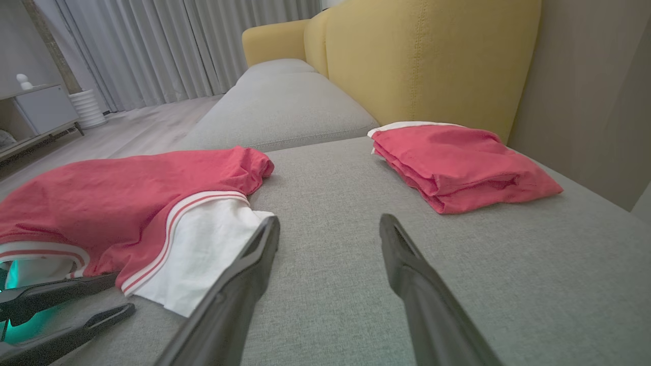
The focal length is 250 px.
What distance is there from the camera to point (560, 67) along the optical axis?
490 mm

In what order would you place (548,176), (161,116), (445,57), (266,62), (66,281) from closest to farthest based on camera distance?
1. (66,281)
2. (548,176)
3. (445,57)
4. (266,62)
5. (161,116)

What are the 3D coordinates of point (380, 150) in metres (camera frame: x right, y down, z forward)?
(0.070, -0.068, 0.324)

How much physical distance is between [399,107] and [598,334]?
55.1 centimetres

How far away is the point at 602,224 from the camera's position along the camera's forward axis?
223 mm

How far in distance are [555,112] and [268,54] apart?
2513 mm

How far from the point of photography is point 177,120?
7.687 ft

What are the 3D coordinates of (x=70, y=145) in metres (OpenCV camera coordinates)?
(-2.235, -0.509, 2.103)

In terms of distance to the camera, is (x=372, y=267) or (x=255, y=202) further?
(x=255, y=202)

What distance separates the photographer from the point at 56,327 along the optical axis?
18.1 centimetres

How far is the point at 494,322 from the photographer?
162 millimetres

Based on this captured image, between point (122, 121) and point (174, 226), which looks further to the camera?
point (122, 121)

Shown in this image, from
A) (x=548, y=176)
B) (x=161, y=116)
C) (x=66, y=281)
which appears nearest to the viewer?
(x=66, y=281)

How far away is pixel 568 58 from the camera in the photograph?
47.2 cm

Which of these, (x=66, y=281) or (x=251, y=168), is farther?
(x=251, y=168)

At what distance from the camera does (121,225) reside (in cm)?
21.6

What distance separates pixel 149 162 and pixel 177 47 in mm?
3584

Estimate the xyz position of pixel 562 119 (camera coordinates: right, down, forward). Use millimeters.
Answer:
(501, -178, 513)

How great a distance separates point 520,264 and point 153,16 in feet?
13.071

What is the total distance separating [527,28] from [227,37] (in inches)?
133.15

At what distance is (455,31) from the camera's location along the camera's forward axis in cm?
48.1

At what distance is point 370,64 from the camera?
2.379ft

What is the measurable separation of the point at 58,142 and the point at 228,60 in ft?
6.496
